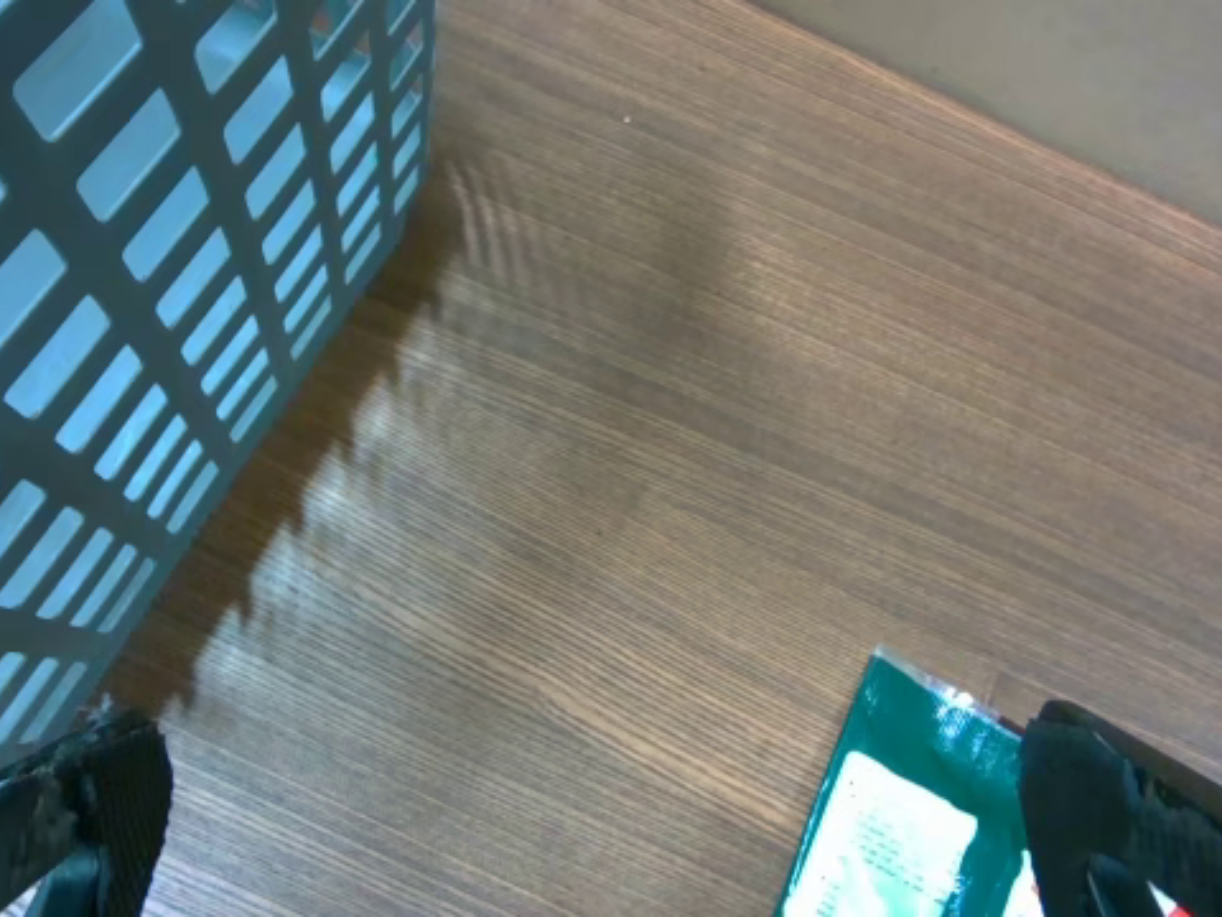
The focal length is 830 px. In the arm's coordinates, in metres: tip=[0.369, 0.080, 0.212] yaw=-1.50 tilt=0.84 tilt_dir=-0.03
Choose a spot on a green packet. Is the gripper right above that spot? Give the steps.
Green packet: pixel (912, 839)
Spot straight below the gripper: (529, 774)
Offset right in the picture ≈ 0.141 m
Offset up in the picture ≈ -0.021 m
Picture right, in the arm's axes = (cos(yaw), sin(yaw)) = (cos(-1.50), sin(-1.50)) = (0.071, -0.997)
Picture up, in the arm's axes = (-sin(yaw), cos(yaw)) = (0.997, 0.071)
Move = offset right * picture right + offset up * picture up = 0.141 * (0.071, -0.997) + (-0.021) * (0.997, 0.071) = (-0.011, -0.142) m
New position = tip + move = (0.369, 0.080) + (-0.011, -0.142) = (0.358, -0.062) m
Length of the move = sqrt((-0.011)^2 + (-0.142)^2) = 0.142 m
Lined up (within 0.02 m)? 0.142 >= 0.02, so no
